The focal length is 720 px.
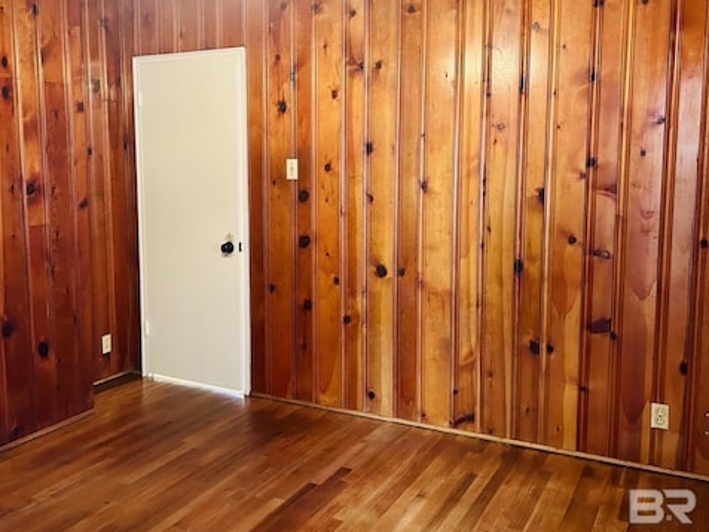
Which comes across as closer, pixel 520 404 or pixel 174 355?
pixel 520 404

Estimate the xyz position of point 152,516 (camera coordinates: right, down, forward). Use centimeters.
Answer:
(-85, 105, 301)

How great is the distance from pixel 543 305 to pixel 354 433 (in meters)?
1.21

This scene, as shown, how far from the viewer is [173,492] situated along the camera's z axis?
3.22 meters

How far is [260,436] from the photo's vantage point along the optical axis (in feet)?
12.7

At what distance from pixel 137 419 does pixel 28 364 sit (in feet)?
2.28

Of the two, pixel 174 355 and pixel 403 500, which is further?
pixel 174 355

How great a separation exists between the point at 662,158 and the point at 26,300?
10.5ft

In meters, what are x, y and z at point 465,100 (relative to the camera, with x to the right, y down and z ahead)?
(0.57, -0.85, 3.67)

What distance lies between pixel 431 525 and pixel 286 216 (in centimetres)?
194

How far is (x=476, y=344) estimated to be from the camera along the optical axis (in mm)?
3818

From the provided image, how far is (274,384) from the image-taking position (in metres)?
4.41

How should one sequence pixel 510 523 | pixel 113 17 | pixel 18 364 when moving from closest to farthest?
pixel 510 523, pixel 18 364, pixel 113 17

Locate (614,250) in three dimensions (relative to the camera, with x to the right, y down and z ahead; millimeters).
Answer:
(1223, -77, 3470)

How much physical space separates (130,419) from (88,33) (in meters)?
2.39

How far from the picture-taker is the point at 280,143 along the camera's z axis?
13.6 feet

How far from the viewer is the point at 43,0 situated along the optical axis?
143 inches

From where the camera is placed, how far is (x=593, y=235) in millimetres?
3498

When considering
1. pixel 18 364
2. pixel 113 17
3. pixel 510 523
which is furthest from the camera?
pixel 113 17

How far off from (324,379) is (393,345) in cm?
50

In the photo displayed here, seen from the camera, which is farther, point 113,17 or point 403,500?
point 113,17

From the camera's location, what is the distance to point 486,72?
361 cm

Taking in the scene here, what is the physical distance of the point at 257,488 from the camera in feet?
10.8
